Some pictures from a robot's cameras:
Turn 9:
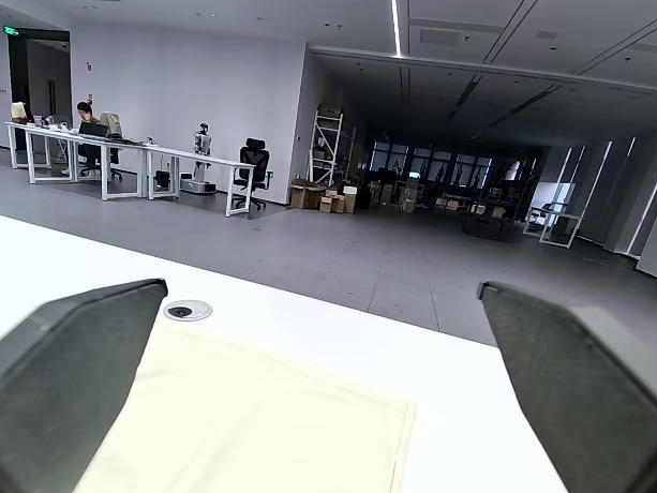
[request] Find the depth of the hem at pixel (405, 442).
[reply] about 0.276 m
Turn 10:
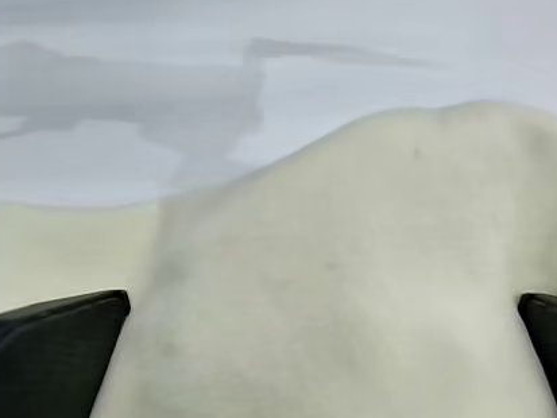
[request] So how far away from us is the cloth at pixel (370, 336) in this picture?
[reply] about 0.071 m
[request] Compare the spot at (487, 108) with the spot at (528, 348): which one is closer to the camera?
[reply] the spot at (528, 348)
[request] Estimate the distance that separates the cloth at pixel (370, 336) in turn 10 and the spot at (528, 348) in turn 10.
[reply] about 0.034 m
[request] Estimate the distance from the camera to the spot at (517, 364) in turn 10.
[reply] about 0.071 m
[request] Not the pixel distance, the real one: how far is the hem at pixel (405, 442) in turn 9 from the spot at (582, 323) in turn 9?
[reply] about 0.267 m
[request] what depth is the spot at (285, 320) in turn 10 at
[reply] about 0.076 m
